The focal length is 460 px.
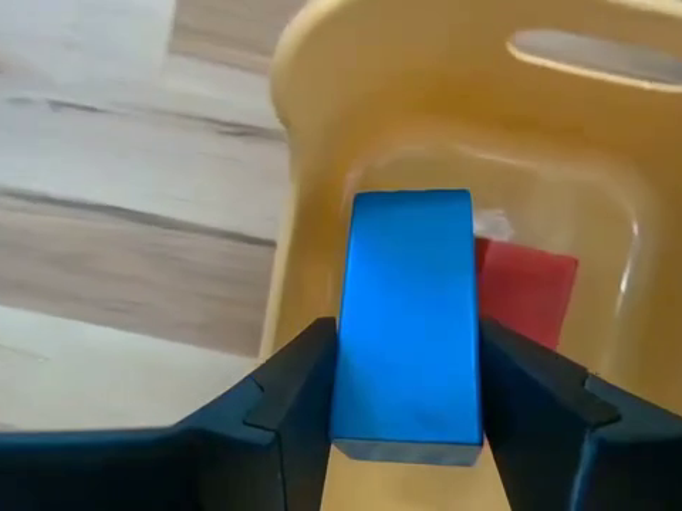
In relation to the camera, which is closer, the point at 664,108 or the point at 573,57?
the point at 664,108

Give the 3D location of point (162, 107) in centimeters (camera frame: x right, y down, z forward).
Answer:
(-6.2, -5.2, 16.3)

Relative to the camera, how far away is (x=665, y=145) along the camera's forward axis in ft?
0.423

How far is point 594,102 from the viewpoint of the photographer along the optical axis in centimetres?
12.2

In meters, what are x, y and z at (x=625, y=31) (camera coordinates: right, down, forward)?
(0.056, -0.044, 0.087)

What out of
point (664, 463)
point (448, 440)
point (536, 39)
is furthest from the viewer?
point (536, 39)

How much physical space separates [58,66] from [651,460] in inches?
7.62

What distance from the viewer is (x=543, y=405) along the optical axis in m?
0.068

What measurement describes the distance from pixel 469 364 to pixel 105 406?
5.76 inches

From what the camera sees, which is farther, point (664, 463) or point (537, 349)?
point (537, 349)

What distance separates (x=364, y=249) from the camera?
0.103 metres

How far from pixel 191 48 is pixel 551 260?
13.9 cm

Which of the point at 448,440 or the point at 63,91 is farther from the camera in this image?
the point at 63,91

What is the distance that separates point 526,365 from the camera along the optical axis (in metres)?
0.077

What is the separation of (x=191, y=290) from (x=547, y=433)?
13.4 cm

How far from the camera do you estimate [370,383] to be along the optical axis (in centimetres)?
8.9

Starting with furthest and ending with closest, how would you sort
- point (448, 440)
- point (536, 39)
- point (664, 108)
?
point (536, 39) > point (664, 108) > point (448, 440)

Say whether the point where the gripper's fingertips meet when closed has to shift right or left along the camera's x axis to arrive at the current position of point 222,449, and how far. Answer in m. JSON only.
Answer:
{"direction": "left", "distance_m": 0.027}

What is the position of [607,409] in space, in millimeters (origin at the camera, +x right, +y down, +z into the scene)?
(36, 21, 61)

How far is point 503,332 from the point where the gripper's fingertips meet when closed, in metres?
0.023

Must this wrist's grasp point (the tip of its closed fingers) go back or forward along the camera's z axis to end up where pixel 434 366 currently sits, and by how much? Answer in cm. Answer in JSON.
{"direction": "back", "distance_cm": 1.9}

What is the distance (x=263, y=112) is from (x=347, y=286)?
9.0cm

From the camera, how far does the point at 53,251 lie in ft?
0.554

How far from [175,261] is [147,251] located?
0.035 feet

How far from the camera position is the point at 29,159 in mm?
165

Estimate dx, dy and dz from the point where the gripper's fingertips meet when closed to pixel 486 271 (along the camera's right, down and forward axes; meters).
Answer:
(0.027, -0.014, 0.027)

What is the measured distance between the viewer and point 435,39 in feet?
0.343
